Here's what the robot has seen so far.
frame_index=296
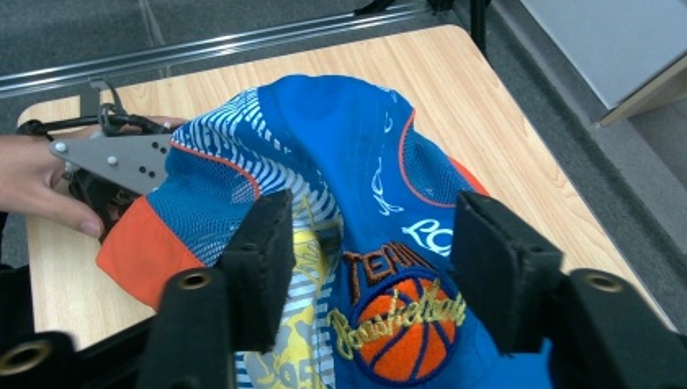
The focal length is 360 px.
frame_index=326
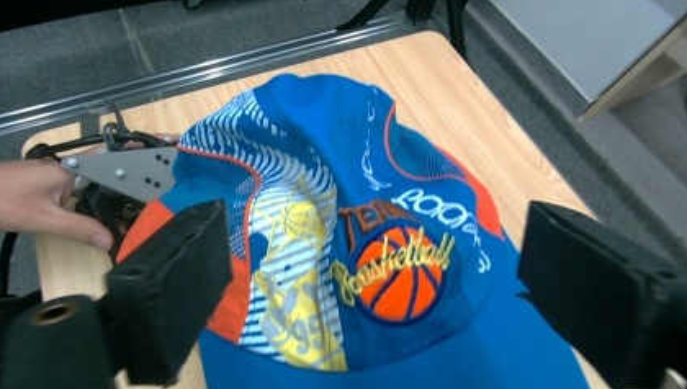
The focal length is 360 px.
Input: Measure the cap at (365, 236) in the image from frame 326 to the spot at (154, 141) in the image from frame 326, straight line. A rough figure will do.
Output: About 0.25 m.
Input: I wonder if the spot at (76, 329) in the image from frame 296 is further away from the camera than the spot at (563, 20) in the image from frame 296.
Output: No.
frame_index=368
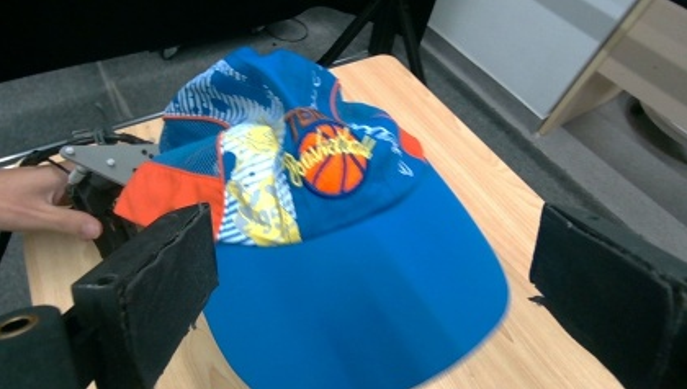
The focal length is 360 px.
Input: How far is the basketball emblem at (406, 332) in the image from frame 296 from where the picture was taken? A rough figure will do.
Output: It's roughly 0.10 m from the lens.
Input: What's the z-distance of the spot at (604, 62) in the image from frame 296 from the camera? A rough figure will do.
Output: 1.26 m, roughly.
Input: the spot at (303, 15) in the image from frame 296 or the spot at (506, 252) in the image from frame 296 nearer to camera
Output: Should be the spot at (506, 252) in the image from frame 296.
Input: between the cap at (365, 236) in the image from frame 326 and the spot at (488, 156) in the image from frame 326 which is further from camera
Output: The farther one is the spot at (488, 156) in the image from frame 326.
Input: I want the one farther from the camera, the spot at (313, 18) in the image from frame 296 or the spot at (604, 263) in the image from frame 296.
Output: It would be the spot at (313, 18) in the image from frame 296.
